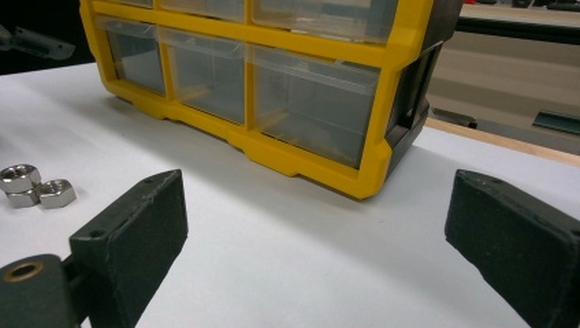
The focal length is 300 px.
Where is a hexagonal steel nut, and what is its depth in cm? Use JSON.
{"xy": [18, 175], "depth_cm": 21.6}
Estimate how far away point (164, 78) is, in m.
0.332
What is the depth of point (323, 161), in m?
0.250
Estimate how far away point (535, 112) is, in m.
1.141
